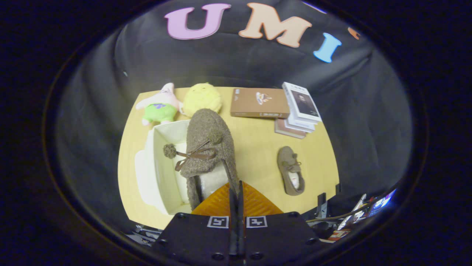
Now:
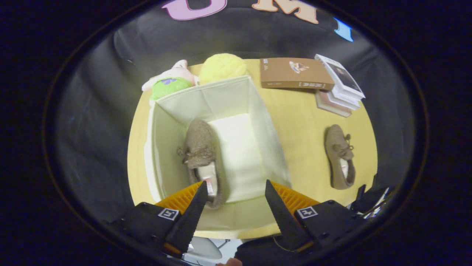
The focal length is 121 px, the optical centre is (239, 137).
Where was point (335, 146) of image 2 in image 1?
[284, 162]
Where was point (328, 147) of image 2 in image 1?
[279, 163]
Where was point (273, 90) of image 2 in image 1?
[239, 118]
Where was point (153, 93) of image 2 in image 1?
[146, 114]
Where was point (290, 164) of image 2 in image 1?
[248, 175]
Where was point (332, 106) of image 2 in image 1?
[287, 131]
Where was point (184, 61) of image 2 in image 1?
[171, 84]
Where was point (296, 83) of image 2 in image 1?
[257, 113]
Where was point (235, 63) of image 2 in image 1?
[211, 96]
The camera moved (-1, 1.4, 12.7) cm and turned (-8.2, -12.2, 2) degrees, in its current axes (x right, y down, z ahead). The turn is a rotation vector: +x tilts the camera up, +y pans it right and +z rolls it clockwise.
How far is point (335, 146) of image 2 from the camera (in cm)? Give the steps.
In image 1: (284, 162)
Lens distortion: too large to triangulate
Estimated depth ~ 25.8 cm
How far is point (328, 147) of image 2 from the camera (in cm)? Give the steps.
In image 1: (279, 163)
Lens distortion: too large to triangulate
Estimated depth ~ 28.8 cm
